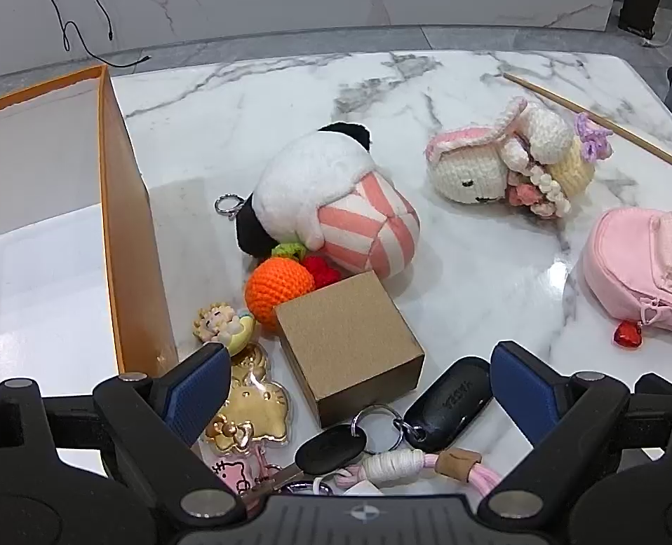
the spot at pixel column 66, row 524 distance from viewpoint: 5.5 cm
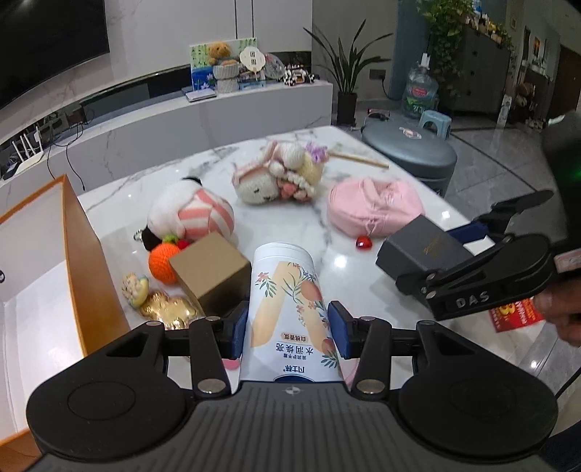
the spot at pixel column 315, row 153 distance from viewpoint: 34.5 cm
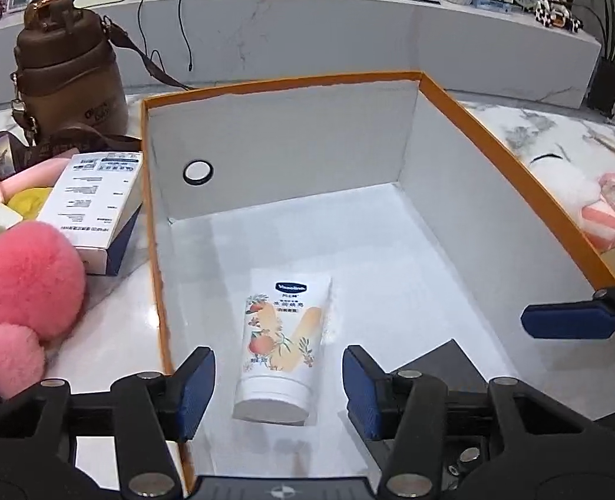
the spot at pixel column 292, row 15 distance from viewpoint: 120.4 cm
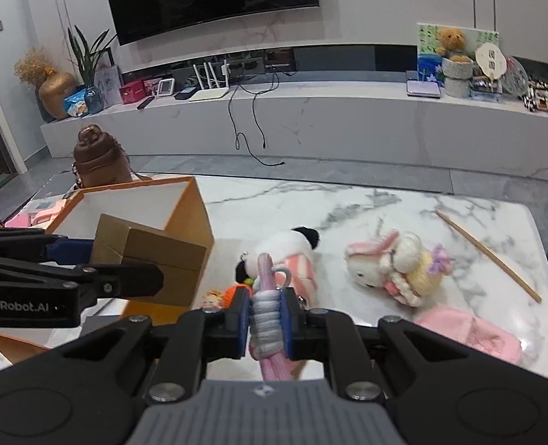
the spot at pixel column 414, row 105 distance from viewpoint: 121.8 cm
